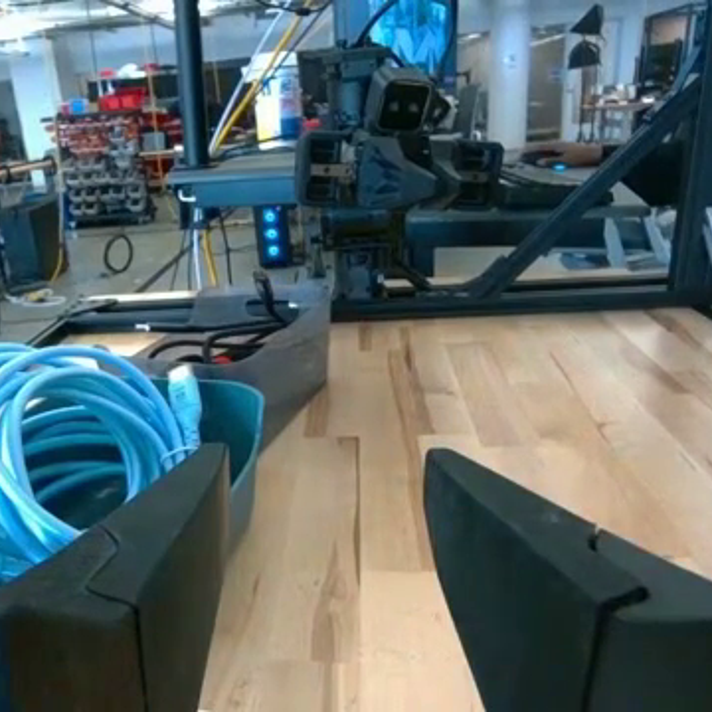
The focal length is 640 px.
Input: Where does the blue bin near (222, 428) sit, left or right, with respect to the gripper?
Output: Left
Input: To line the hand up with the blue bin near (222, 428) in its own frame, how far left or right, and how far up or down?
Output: Left 1.5 in, down 4.5 in
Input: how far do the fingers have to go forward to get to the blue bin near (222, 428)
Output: 9.9 in
